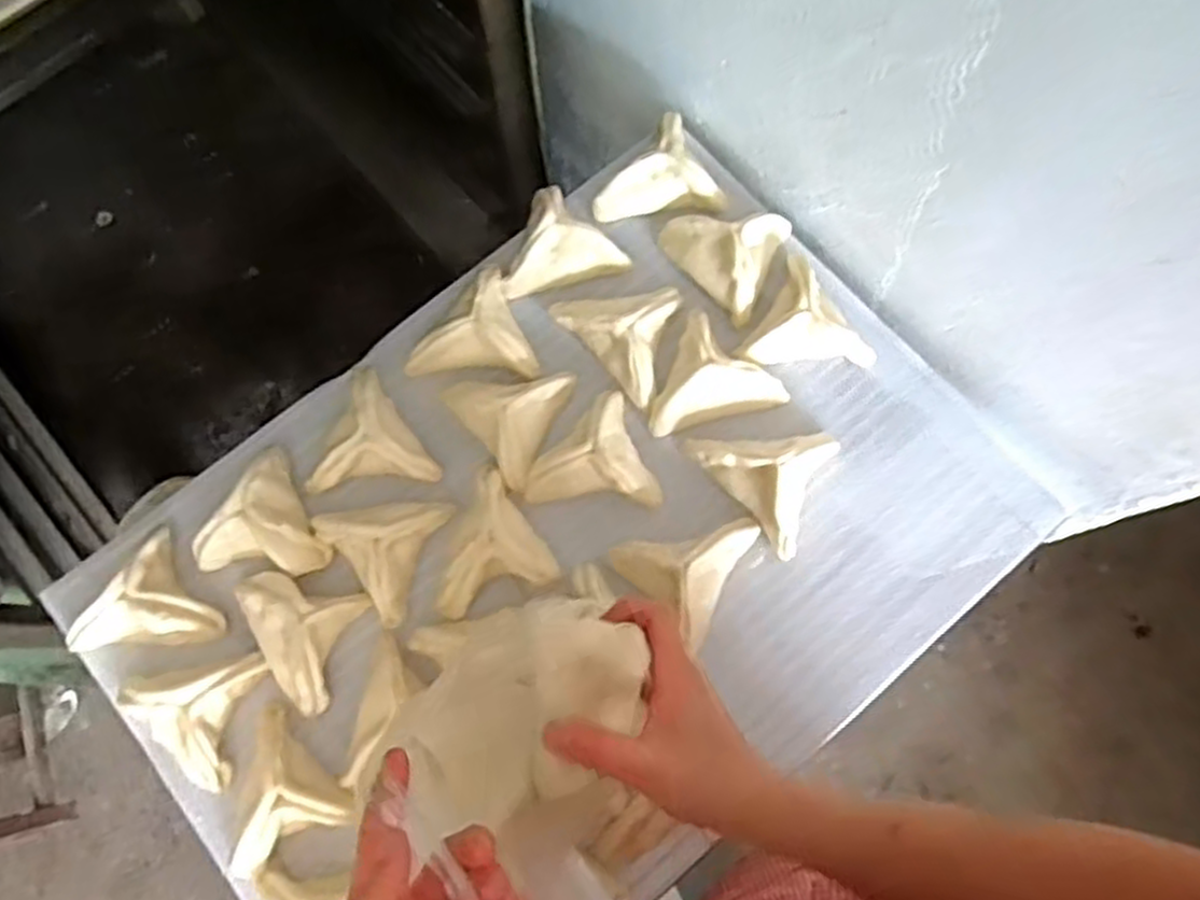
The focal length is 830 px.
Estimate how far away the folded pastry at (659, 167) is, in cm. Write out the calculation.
Edge pixels: (592, 203), (726, 203)
Actual size ≈ 12.0 cm
Size in pixels = 726 − 592 = 134 px
Distance = focal length × actual size / size in pixels = 830 × 12.0 / 134 = 74.3 cm
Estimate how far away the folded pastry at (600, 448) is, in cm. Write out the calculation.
Edge pixels: (524, 489), (661, 489)
Actual size ≈ 11.3 cm
Size in pixels = 661 − 524 = 137 px
Distance = focal length × actual size / size in pixels = 830 × 11.3 / 137 = 68.5 cm
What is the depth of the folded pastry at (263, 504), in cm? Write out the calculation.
Edge pixels: (192, 550), (333, 550)
Actual size ≈ 11.3 cm
Size in pixels = 333 − 192 = 141 px
Distance = focal length × actual size / size in pixels = 830 × 11.3 / 141 = 66.5 cm
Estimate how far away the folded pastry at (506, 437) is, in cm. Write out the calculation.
Edge pixels: (442, 395), (571, 395)
Actual size ≈ 10.8 cm
Size in pixels = 571 − 442 = 129 px
Distance = focal length × actual size / size in pixels = 830 × 10.8 / 129 = 69.5 cm
